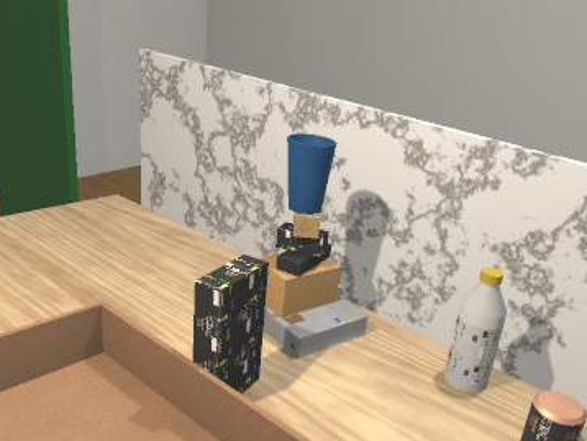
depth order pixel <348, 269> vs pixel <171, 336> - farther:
pixel <348, 269>
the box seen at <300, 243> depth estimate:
34.9 inches
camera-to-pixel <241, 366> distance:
28.9 inches
